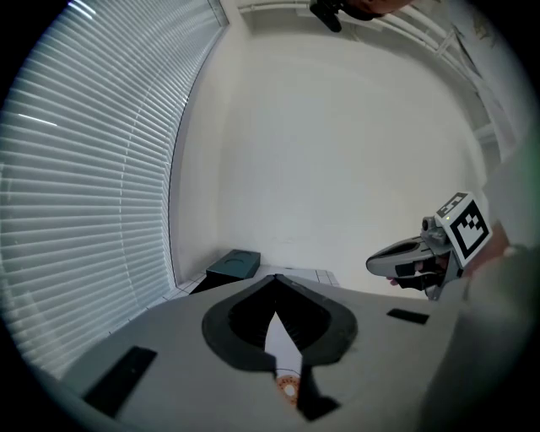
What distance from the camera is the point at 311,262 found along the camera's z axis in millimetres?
581

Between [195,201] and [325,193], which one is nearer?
[195,201]

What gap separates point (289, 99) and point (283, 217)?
659 millimetres

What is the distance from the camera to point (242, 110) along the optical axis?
60.2 centimetres

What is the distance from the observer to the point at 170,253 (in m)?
0.36

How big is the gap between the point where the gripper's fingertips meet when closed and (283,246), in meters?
0.50

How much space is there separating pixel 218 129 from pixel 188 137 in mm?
242

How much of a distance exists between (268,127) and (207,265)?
0.76 m

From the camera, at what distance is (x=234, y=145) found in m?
0.62

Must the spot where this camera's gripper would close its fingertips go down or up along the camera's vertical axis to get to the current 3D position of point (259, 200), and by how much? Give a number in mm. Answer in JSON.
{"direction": "up", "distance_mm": 125}

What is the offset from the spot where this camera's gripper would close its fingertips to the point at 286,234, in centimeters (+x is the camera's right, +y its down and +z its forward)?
(6.5, 4.1, 48.6)

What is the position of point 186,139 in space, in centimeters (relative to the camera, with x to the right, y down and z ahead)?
(-31.8, -28.6, 38.9)

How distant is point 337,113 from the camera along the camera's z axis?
0.53m

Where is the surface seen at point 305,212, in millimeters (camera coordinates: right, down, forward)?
(161, -13, 578)

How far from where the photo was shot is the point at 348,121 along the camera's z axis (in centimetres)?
52.0

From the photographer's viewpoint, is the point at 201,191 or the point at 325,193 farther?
the point at 325,193

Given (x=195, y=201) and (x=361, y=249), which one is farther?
(x=361, y=249)

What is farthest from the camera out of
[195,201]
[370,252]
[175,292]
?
[370,252]

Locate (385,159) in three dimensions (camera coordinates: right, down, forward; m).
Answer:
(0.595, -0.293, 0.500)

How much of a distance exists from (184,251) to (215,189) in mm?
339

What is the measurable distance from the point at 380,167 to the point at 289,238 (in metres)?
0.59

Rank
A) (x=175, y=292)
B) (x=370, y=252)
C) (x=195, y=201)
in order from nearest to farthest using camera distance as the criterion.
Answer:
(x=175, y=292)
(x=195, y=201)
(x=370, y=252)

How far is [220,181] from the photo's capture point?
0.64 metres

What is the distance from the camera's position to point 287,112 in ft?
1.86

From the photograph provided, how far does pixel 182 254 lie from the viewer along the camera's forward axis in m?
0.41

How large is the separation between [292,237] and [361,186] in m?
0.42

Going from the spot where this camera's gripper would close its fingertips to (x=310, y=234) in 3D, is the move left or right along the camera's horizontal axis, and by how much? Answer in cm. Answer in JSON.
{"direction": "right", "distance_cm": 17.5}
